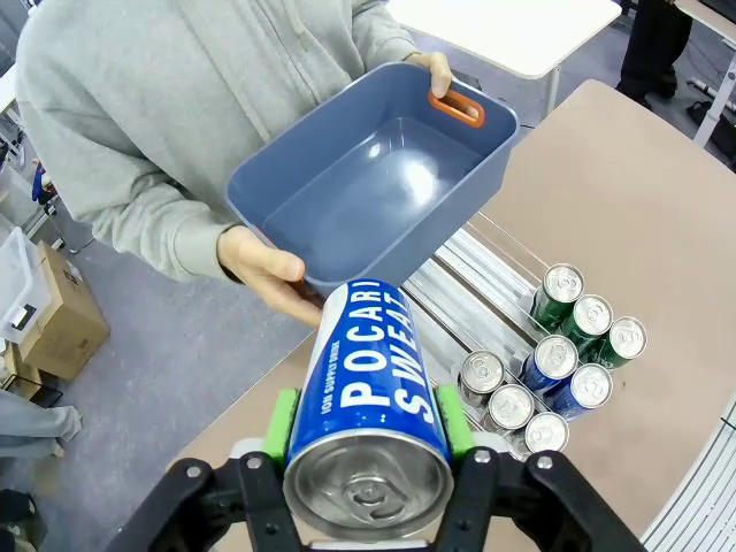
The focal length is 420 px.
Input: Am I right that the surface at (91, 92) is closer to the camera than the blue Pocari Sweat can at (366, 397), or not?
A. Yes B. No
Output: B
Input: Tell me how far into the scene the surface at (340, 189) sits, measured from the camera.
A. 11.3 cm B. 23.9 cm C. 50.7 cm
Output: C
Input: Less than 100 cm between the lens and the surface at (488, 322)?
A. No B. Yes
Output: B
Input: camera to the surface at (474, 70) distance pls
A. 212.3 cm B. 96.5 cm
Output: A
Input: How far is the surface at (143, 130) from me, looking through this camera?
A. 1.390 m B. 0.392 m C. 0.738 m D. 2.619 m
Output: B
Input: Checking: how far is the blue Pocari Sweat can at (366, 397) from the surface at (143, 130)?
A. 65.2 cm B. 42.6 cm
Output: B
